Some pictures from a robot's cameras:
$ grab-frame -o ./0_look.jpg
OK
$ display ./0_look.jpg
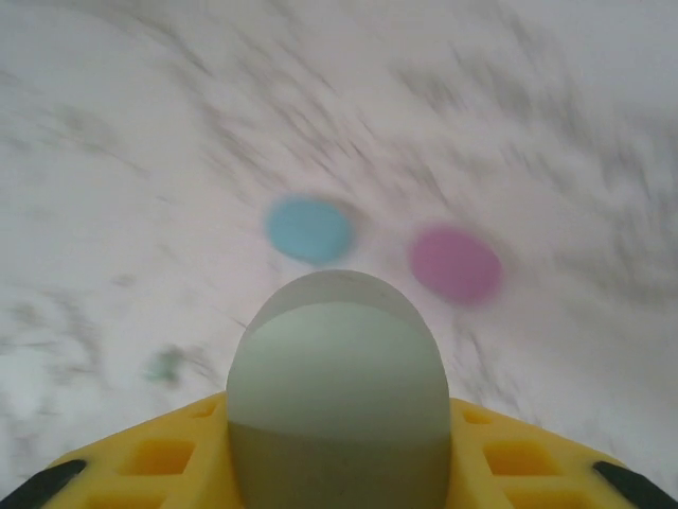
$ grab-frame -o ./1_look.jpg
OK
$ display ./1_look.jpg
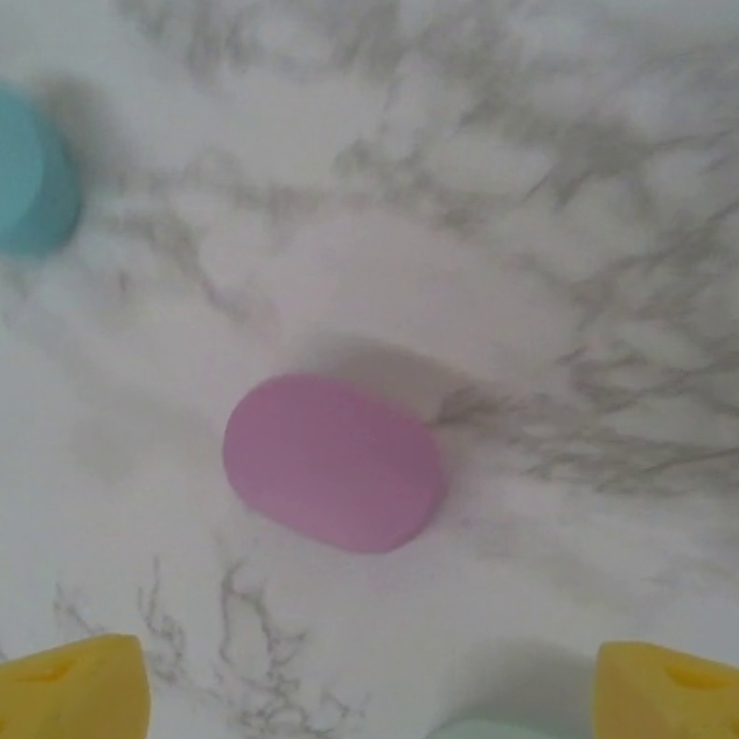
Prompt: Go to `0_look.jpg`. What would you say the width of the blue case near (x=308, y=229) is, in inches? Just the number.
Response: 1.7

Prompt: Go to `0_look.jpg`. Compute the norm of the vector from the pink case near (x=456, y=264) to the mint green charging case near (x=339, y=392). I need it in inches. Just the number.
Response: 8.1

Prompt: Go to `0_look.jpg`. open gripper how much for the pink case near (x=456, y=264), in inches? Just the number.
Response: 2.3

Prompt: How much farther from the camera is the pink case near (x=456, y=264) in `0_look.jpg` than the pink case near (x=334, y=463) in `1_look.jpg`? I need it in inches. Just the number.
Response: 2.9

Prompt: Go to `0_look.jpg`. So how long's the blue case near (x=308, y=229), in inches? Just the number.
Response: 2.4

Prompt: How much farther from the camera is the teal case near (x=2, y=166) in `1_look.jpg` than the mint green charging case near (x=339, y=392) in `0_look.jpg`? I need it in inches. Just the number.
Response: 6.5

